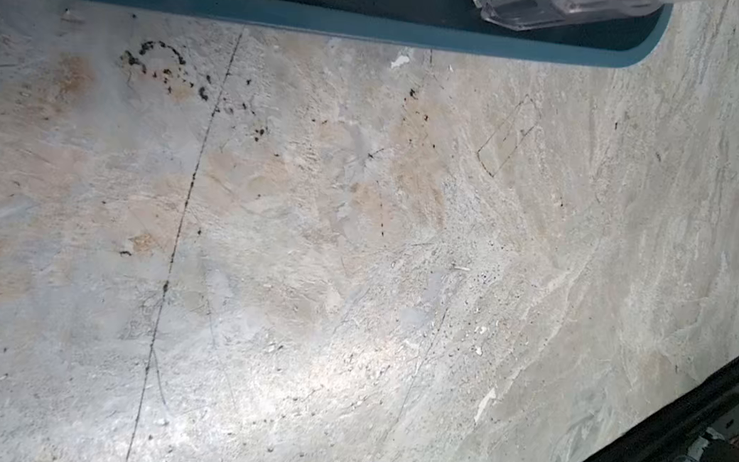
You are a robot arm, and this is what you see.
How far back from the lens is the spot at [192, 233], in inches? Digits only. Answer: 8.9
Can you tell me whether the spot at [443, 202] or the spot at [222, 144] is closer to the camera? Answer: spot at [222, 144]
Check whether the distance from the camera to the spot at [638, 54] is below 4 inches. Answer: no
Report the depth value at the spot at [134, 78]. Measure in inches. Digits only. Answer: 8.3
